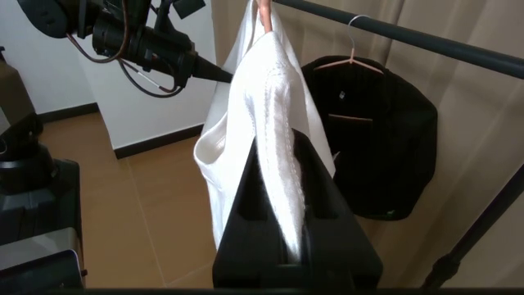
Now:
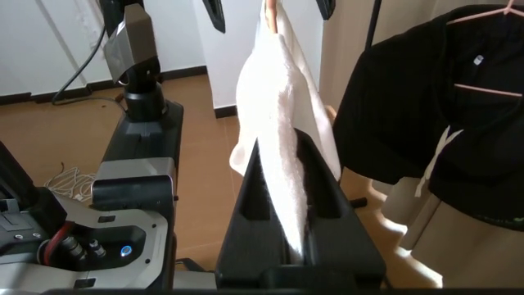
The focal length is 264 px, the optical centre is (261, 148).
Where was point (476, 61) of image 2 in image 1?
[340, 96]
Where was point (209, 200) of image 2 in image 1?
[121, 253]
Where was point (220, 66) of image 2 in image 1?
[114, 104]
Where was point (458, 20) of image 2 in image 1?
[321, 67]
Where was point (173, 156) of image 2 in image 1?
[73, 225]
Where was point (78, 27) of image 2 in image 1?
out of view
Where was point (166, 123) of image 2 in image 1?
[59, 187]
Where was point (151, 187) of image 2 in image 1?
[50, 269]
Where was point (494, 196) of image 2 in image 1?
[372, 196]
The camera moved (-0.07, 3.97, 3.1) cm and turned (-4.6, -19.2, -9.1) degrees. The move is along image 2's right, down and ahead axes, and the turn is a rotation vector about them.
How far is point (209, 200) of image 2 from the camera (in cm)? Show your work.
Same point in image 1: (121, 253)
Lens distortion: small
Corrected for the turn = (121, 253) rotated by (4.6, 19.2, 9.1) degrees = (211, 205)
Disparity in y = 205 - 200 = 5 px, too small to triangulate
Estimated depth ~ 143.3 cm
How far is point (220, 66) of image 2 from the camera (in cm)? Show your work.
Same point in image 1: (114, 104)
Lens distortion: small
Corrected for the turn = (114, 104) rotated by (4.6, 19.2, 9.1) degrees = (222, 74)
Disparity in y = 74 - 66 = 8 px, too small to triangulate
Estimated depth ~ 180.2 cm
